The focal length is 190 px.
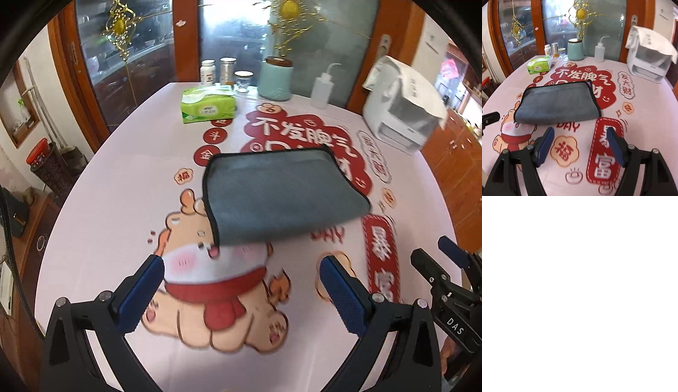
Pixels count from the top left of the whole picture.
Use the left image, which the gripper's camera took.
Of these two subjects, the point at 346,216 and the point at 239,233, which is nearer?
the point at 239,233

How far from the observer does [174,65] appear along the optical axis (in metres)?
0.540

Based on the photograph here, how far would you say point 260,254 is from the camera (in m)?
0.268

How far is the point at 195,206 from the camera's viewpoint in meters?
0.305

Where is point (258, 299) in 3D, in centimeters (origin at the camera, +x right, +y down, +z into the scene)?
(2.6, 13.1, 23.3)

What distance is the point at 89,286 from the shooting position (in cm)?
21.2

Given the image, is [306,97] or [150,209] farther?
[306,97]

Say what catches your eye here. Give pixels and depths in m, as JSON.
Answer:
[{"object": "green tissue box", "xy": [208, 104], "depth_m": 0.392}]

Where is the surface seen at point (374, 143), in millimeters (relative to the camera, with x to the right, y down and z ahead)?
(438, -199, 464)

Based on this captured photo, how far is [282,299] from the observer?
234 mm

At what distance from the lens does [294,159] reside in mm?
364

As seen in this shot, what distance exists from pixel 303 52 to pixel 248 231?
2.101 feet

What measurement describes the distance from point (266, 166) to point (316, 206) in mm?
121

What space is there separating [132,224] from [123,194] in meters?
0.074

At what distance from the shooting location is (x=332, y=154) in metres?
0.382

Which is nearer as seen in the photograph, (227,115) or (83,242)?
(83,242)

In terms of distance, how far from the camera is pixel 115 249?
0.251 meters

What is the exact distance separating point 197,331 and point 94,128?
127.7 centimetres
